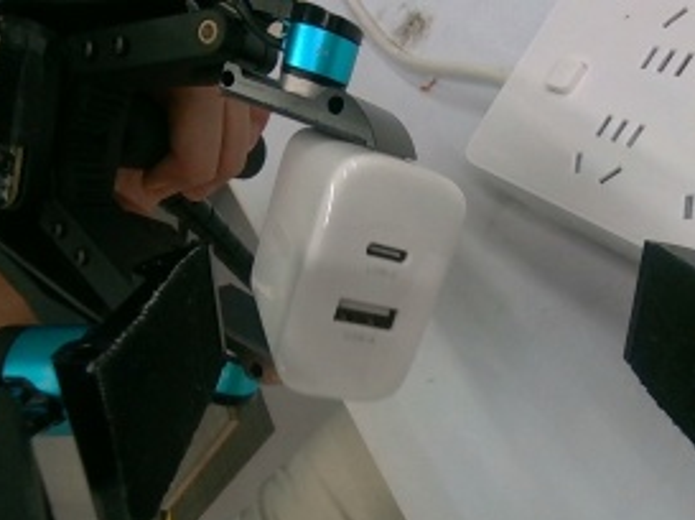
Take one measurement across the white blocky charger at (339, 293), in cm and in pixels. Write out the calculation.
Real size ~ 4.8 cm
Edges: (307, 393), (384, 156)
Apparent size = sqrt((384 - 307)**2 + (393 - 156)**2) = 249 px
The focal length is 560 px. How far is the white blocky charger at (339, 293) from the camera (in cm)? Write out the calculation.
Depth = focal length * real size / apparent size = 560 * 4.8 / 249 = 10.8 cm
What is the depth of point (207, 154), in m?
0.191
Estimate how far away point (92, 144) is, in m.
0.155
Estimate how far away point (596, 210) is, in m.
0.178
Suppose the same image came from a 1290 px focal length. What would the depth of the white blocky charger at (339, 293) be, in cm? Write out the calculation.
Depth = focal length * real size / apparent size = 1290 * 4.8 / 249 = 24.9 cm
